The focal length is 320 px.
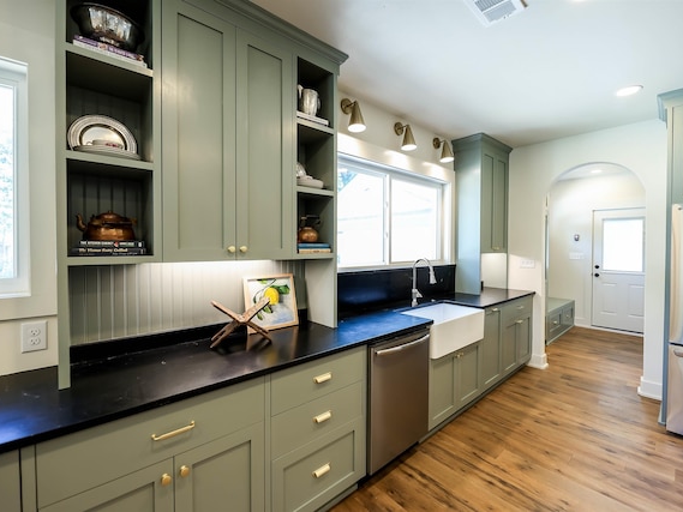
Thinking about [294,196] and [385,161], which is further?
[385,161]

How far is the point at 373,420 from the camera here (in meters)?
1.80

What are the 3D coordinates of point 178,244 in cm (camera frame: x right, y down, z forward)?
(-72, -5, 141)

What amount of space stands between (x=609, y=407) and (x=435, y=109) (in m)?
2.99

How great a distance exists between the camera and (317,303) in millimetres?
2100

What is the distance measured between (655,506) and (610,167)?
4.62 m

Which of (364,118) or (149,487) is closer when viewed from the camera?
(149,487)

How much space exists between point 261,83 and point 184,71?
1.20 ft

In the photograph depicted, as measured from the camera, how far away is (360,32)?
1771 mm

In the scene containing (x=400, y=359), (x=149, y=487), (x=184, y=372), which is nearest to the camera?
(x=149, y=487)

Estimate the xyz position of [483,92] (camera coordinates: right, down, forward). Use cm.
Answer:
(109, -126, 241)

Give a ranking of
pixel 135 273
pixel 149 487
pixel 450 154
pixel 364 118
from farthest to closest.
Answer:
pixel 450 154
pixel 364 118
pixel 135 273
pixel 149 487

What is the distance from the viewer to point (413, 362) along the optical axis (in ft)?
6.57

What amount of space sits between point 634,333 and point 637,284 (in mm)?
764

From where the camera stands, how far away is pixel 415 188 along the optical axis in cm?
325

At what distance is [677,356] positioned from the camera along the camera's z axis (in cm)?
223

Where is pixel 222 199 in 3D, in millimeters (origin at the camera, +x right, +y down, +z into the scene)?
(-568, -271, 1527)

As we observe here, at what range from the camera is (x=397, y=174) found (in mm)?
3002

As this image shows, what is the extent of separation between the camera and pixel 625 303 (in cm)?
488

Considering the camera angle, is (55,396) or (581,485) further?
(581,485)

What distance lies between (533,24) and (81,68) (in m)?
2.16

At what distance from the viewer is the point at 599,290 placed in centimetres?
514

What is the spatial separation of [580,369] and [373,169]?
3.24 metres
